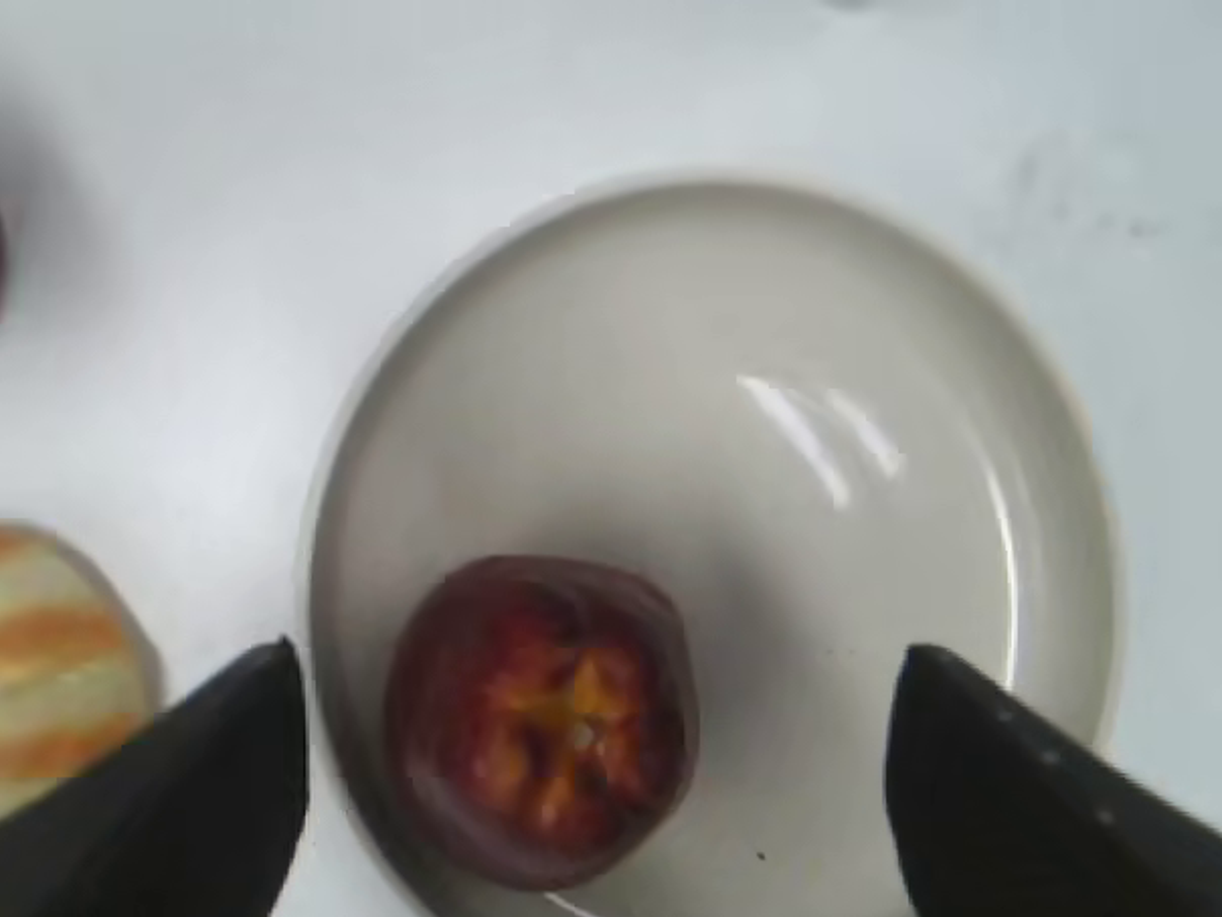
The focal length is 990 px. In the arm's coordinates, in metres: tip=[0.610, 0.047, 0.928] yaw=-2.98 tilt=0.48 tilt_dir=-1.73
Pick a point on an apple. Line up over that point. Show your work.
Apple: at (541, 693)
Going straight down, the gripper lands at: (525, 648)
Offset right in the picture ≈ 0.003 m
Offset up in the picture ≈ -0.009 m
Picture right, in the arm's axes = (cos(yaw), sin(yaw)) = (cos(-2.98), sin(-2.98)) = (-0.987, -0.161)
Picture up, in the arm's axes = (-sin(yaw), cos(yaw)) = (0.161, -0.987)
Move = offset right * picture right + offset up * picture up = 0.003 * (-0.987, -0.161) + (-0.009) * (0.161, -0.987) = (-0.004, 0.008) m
Target = tip + move = (0.610, 0.047) + (-0.004, 0.008) = (0.606, 0.055) m
Length of the move = sqrt((-0.004)^2 + 0.008^2) = 0.009 m
Lined up before the move (within 0.02 m)? 0.009 < 0.02, so yes
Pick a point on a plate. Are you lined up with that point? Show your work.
Plate: at (729, 389)
Going straight down, the gripper lands at: (525, 648)
Offset right in the picture ≈ 0.062 m
Offset up in the picture ≈ 0.063 m
Picture right, in the arm's axes = (cos(yaw), sin(yaw)) = (cos(-2.98), sin(-2.98)) = (-0.987, -0.161)
Picture up, in the arm's axes = (-sin(yaw), cos(yaw)) = (0.161, -0.987)
Move = offset right * picture right + offset up * picture up = 0.062 * (-0.987, -0.161) + 0.063 * (0.161, -0.987) = (-0.051, -0.072) m
Target = tip + move = (0.610, 0.047) + (-0.051, -0.072) = (0.559, -0.025) m
Length of the move = sqrt((-0.051)^2 + (-0.072)^2) = 0.088 m
Lined up (within 0.02 m)? 0.088 >= 0.02, so no
